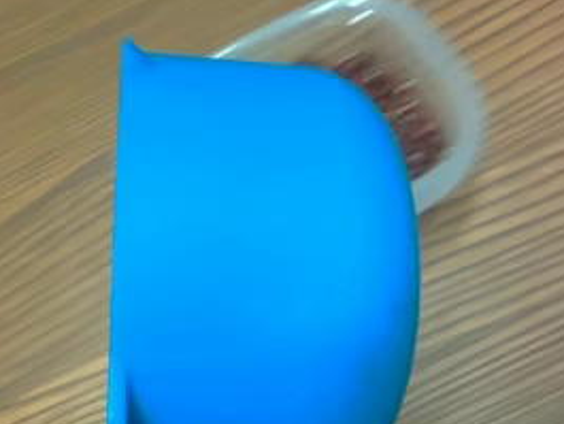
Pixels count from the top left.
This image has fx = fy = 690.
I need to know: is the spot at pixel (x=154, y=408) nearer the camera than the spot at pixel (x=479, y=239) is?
Yes.

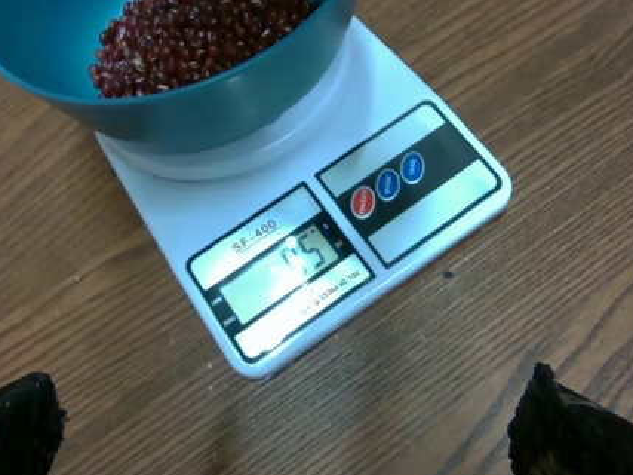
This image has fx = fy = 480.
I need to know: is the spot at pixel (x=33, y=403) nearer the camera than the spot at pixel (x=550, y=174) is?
Yes.

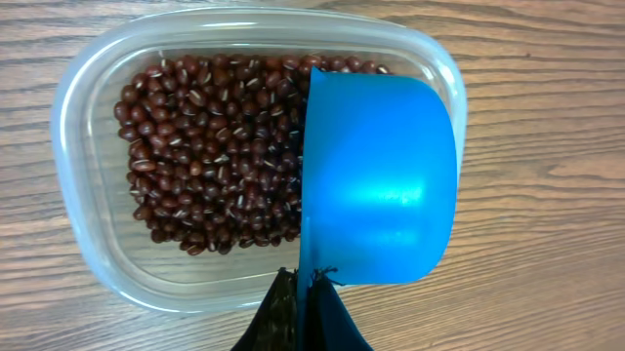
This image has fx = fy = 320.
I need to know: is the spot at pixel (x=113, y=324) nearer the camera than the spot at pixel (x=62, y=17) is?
No.

